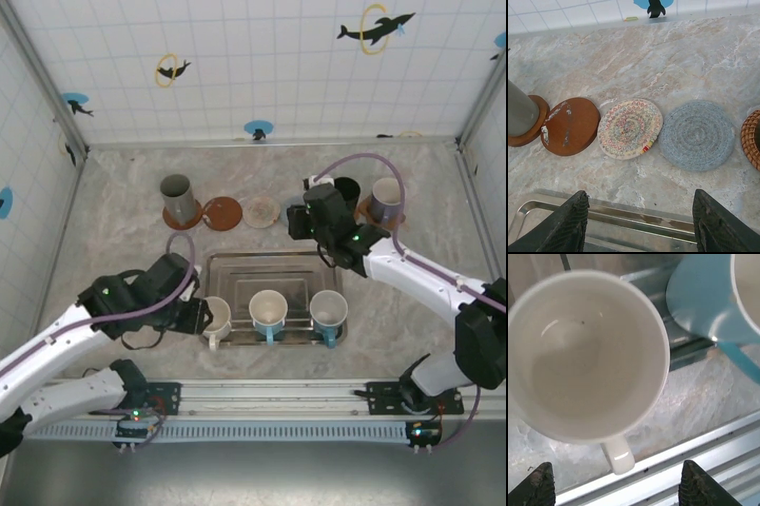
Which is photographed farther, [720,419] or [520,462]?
[720,419]

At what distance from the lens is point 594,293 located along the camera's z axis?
15.2 centimetres

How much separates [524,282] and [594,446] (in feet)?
0.479

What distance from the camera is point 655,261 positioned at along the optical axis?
241 millimetres

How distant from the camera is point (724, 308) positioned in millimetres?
163

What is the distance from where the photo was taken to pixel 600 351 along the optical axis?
0.226m

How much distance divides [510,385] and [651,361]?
7.2cm

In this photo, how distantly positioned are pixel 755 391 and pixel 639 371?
0.589 feet

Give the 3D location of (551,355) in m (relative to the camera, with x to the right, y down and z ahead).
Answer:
(-0.066, -0.020, 0.222)

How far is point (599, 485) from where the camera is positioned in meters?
0.252

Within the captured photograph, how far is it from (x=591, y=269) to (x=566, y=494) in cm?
19.1

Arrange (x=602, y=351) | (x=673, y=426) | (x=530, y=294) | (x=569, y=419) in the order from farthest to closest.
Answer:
1. (x=673, y=426)
2. (x=602, y=351)
3. (x=569, y=419)
4. (x=530, y=294)

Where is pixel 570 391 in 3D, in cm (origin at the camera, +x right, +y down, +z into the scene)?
(-5.0, 0.9, 21.7)

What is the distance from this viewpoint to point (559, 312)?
0.206 m

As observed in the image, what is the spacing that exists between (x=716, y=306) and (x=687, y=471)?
113mm

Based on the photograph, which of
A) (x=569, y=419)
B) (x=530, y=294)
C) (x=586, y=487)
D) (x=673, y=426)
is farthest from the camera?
(x=673, y=426)

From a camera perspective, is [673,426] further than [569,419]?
Yes

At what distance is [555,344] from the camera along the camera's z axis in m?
0.222

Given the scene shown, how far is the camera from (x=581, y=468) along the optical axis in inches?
9.66

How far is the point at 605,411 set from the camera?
162mm

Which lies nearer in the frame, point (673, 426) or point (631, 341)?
point (631, 341)

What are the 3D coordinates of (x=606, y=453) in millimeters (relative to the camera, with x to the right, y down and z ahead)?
(-16, 42, 161)

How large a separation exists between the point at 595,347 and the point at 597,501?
0.451ft
